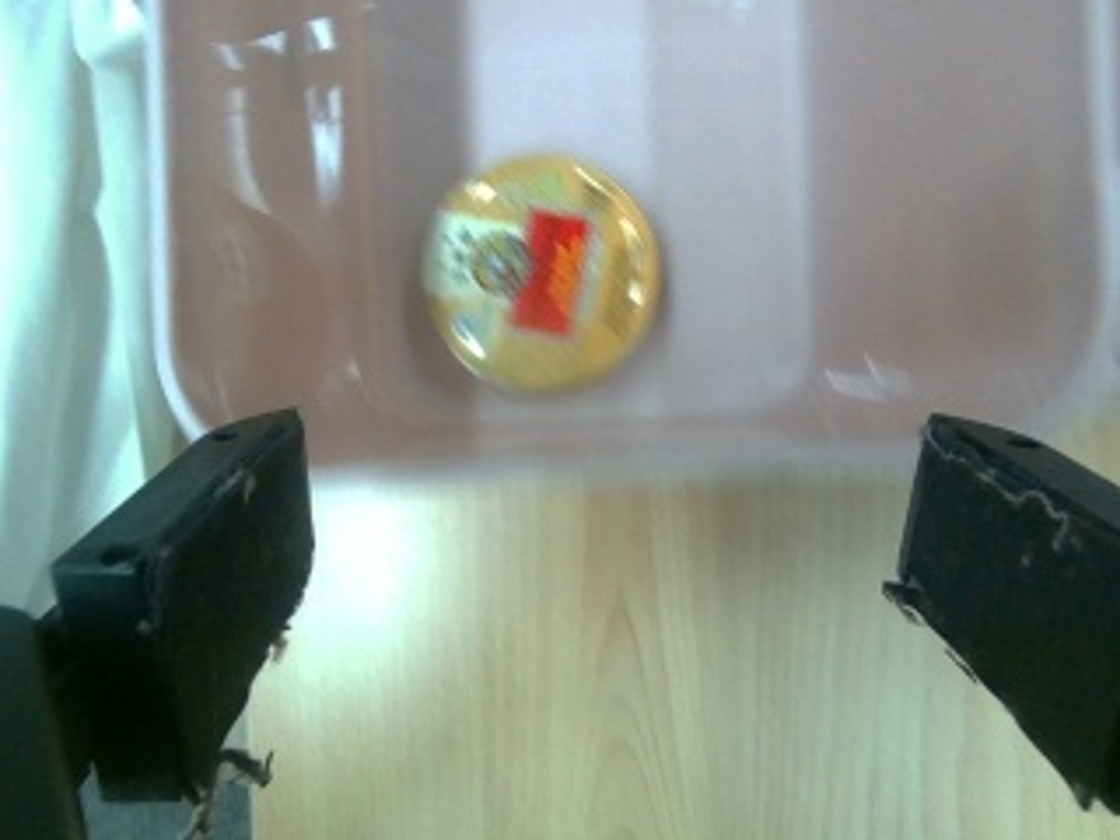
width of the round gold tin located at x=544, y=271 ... 7.2 centimetres
